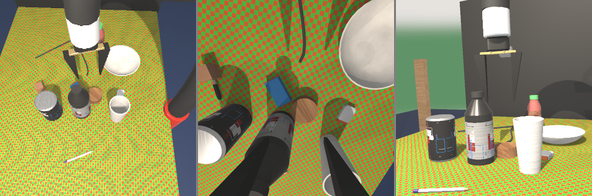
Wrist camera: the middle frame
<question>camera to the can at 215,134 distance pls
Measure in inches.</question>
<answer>roughly 7.3in</answer>
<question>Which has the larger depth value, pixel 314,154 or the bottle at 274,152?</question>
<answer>pixel 314,154</answer>
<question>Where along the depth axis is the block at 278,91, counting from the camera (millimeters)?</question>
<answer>roughly 252mm</answer>
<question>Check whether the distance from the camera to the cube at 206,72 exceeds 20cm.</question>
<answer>yep</answer>
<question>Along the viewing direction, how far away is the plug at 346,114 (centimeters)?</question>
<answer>roughly 26.6cm</answer>
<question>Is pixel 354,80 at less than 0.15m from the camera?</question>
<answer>nope</answer>
